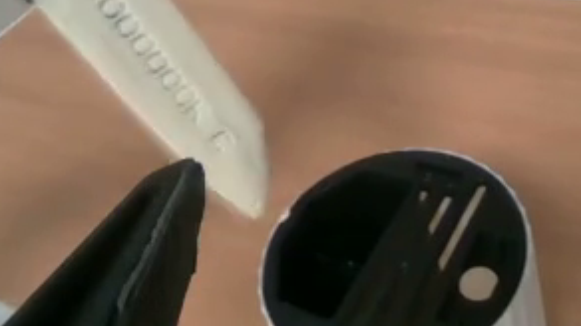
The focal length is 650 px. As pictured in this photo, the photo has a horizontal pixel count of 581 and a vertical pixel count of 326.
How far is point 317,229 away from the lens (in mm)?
377

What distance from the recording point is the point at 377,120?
0.74 m

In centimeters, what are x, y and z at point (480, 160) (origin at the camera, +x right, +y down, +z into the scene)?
(19.0, -0.3, 62.8)

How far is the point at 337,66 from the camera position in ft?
2.76

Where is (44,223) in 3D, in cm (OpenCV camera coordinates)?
(-28.3, 7.3, 81.8)

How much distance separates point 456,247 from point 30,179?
0.70m

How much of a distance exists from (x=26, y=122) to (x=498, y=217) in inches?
32.46

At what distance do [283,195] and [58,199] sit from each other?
31.0 centimetres

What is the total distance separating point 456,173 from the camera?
1.209 feet

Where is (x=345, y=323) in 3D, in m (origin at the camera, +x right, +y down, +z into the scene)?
(0.028, 0.082, 0.328)

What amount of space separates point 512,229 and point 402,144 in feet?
1.22

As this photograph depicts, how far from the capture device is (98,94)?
0.99 metres

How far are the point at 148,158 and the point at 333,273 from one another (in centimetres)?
51.6

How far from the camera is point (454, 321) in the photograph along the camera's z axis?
0.31m

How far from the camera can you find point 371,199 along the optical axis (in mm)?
378

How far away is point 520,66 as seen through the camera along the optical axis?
0.72 meters

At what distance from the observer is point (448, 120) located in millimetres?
698
